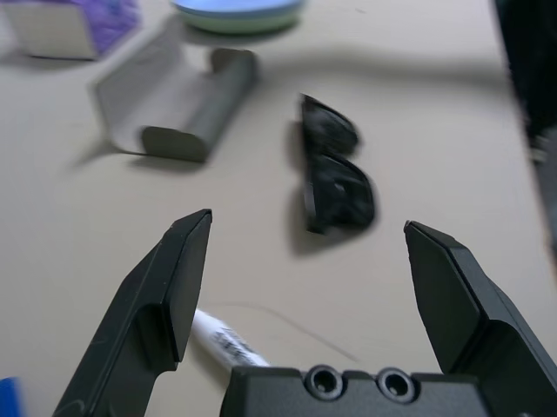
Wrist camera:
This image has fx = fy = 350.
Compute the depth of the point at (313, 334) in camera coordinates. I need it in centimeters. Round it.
Its depth is about 17 cm.

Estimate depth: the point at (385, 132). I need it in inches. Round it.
That's 11 in.

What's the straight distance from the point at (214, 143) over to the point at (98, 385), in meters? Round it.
I'd say 0.22 m.

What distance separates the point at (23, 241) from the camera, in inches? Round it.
I'd estimate 8 in.

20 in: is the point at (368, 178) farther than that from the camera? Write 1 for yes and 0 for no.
0

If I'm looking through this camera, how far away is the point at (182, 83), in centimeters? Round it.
It's about 34 cm away.

